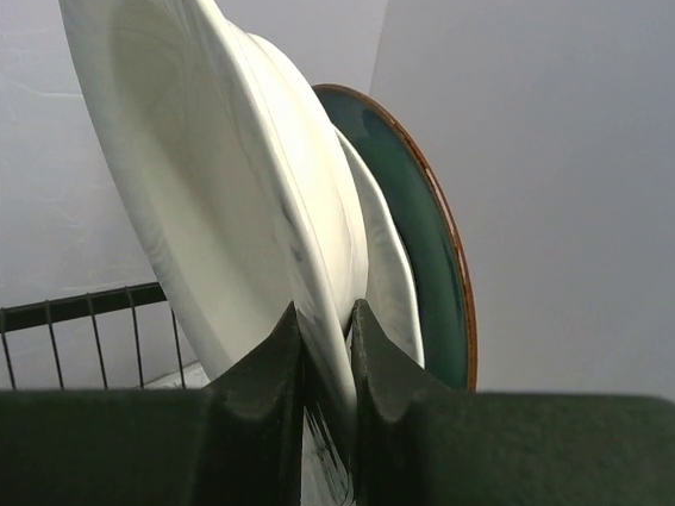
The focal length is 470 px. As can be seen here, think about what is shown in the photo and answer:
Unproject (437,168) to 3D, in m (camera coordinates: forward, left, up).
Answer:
(0.549, -0.117, 0.099)

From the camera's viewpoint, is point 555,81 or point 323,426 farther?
point 555,81

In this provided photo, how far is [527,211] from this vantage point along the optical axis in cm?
48.1

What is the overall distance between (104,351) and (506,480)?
1.822 feet

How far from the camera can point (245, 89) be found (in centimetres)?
9.7

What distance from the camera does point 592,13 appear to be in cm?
39.1

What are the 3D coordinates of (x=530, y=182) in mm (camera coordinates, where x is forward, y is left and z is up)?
(471, -195, 71)

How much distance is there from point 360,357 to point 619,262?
418mm

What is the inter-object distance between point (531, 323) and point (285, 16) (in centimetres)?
41.0

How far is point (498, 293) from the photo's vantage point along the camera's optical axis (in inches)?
20.96

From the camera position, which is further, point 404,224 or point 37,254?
point 37,254

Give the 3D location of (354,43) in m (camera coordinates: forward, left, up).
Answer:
(0.534, -0.019, 0.241)

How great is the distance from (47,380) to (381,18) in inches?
21.35

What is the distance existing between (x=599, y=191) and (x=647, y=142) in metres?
0.06

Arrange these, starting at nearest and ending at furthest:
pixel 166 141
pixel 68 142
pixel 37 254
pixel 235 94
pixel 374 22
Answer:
pixel 235 94, pixel 166 141, pixel 68 142, pixel 37 254, pixel 374 22

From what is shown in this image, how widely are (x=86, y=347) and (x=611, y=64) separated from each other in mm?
572

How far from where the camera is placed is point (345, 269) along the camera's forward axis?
0.13 m

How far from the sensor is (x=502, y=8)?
44.4 centimetres

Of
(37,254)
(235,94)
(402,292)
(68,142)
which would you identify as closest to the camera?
(235,94)

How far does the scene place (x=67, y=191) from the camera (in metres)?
0.40

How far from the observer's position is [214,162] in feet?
0.70

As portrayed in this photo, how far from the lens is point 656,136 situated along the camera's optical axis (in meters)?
0.38
